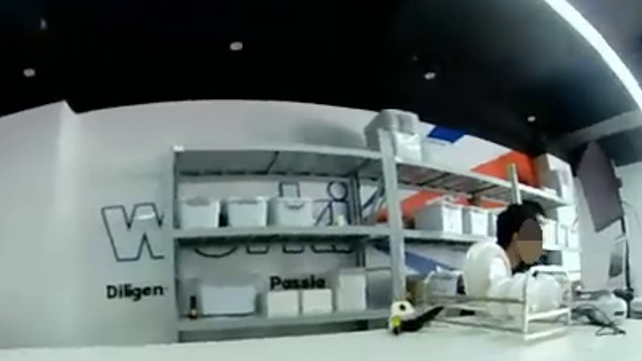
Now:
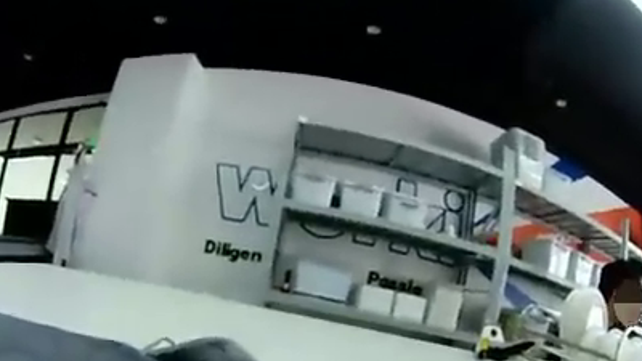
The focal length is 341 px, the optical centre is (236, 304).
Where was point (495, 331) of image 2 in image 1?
[403, 305]
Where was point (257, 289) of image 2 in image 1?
[166, 322]
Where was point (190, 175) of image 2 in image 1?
[78, 225]
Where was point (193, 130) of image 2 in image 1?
[74, 179]
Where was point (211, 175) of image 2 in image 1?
[98, 220]
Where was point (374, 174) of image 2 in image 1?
[255, 184]
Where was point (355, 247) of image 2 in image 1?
[251, 258]
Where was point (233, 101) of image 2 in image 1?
[108, 142]
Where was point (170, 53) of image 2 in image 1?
[42, 104]
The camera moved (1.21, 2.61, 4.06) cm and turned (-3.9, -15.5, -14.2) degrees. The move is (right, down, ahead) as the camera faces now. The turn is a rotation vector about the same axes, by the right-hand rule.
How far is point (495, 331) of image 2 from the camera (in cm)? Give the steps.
Same point in image 1: (403, 305)
Lens distortion: too large to triangulate
Depth ≈ 75.1 cm
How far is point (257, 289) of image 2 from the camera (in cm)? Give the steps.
Same point in image 1: (166, 322)
Lens distortion: small
Corrected for the turn = (166, 322) rotated by (3.9, 15.5, 14.2) degrees = (259, 293)
Parallax in y = 293 − 289 = 4 px, too small to triangulate
Depth ≈ 265.0 cm
